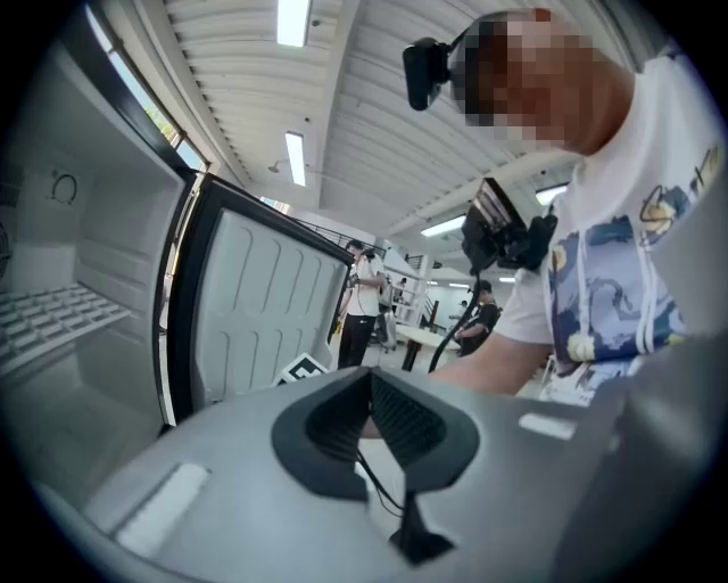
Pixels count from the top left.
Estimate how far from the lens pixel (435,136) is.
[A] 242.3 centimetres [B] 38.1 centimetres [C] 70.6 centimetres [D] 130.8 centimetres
D
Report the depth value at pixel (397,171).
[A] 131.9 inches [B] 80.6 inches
B
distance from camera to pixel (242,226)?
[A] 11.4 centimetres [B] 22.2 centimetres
B
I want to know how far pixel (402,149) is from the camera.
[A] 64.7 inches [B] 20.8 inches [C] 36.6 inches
A
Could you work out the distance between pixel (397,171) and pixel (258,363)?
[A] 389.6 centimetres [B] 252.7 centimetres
B
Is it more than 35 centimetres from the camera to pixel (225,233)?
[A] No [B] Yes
A
